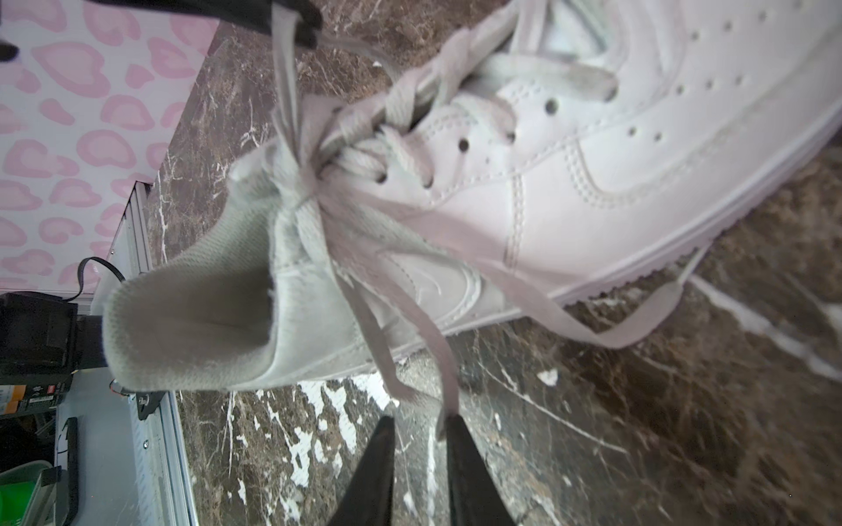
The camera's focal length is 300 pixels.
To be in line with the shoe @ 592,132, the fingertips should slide 2 in right.
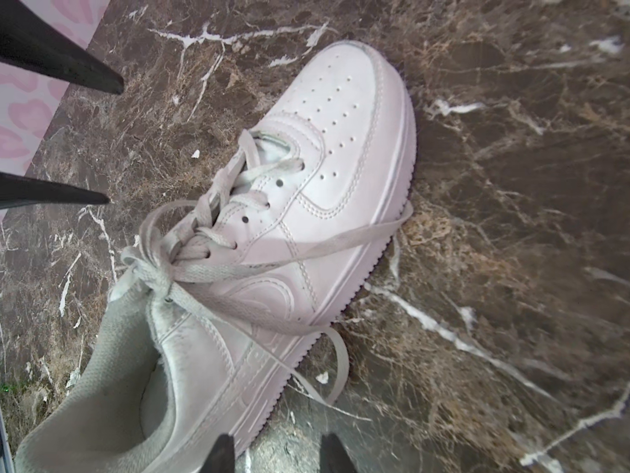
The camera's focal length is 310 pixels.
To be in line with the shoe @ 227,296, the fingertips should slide 1 in left.
